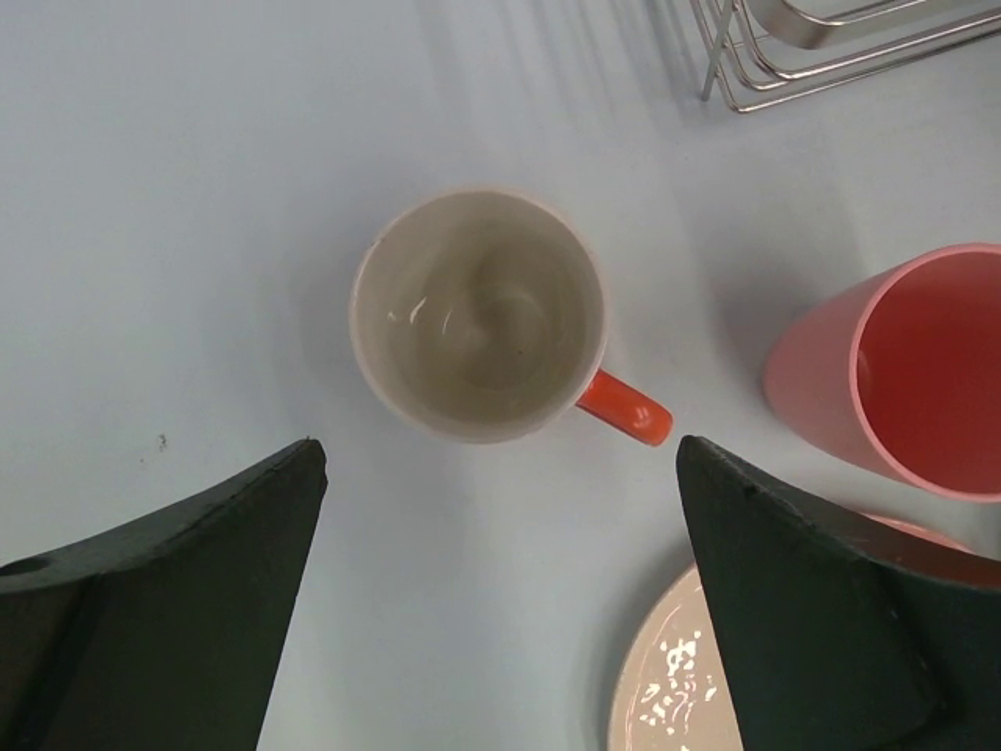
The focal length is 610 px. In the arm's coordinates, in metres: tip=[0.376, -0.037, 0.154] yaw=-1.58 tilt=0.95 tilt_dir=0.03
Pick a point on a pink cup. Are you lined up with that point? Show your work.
Pink cup: pixel (884, 376)
Spot straight below the gripper: (507, 445)
Error right in the image ≈ 0.166 m
Error up in the image ≈ 0.026 m
Image right, in the arm's axes = (cos(yaw), sin(yaw)) = (cos(-1.58), sin(-1.58)) = (-0.009, -1.000)
Image up, in the arm's axes = (-sin(yaw), cos(yaw)) = (1.000, -0.009)
Move = error right · image right + error up · image up = 0.166 · (-0.009, -1.000) + 0.026 · (1.000, -0.009) = (0.025, -0.166) m
New position = tip + move = (0.376, -0.037) + (0.025, -0.166) = (0.401, -0.203) m
Distance to move = √(0.025² + (-0.166)²) = 0.168 m
Lined up (within 0.02 m)? 0.168 ≥ 0.02, so no
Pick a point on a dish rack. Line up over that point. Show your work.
Dish rack: pixel (773, 55)
Spot straight below the gripper: (507, 445)
Error right in the image ≈ 0.124 m
Error up in the image ≈ 0.180 m
Image right, in the arm's axes = (cos(yaw), sin(yaw)) = (cos(-1.58), sin(-1.58)) = (-0.009, -1.000)
Image up, in the arm's axes = (-sin(yaw), cos(yaw)) = (1.000, -0.009)
Move = error right · image right + error up · image up = 0.124 · (-0.009, -1.000) + 0.180 · (1.000, -0.009) = (0.179, -0.126) m
New position = tip + move = (0.376, -0.037) + (0.179, -0.126) = (0.555, -0.163) m
Distance to move = √(0.179² + (-0.126)²) = 0.219 m
Lined up to begin with (within 0.02 m)? 0.219 ≥ 0.02, so no
